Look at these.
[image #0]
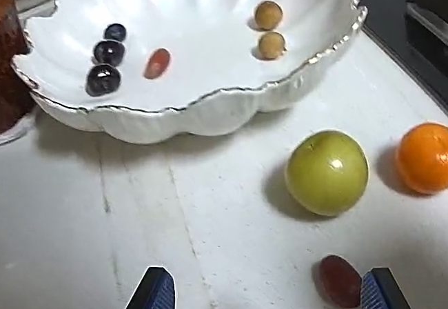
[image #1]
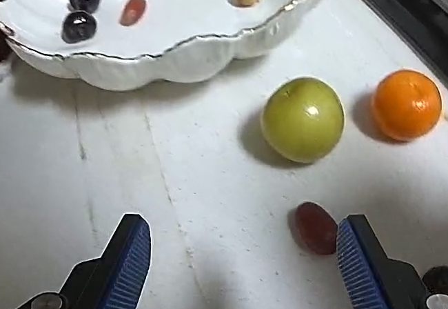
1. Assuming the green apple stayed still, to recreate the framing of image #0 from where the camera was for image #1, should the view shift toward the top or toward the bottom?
Toward the top
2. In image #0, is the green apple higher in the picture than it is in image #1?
No
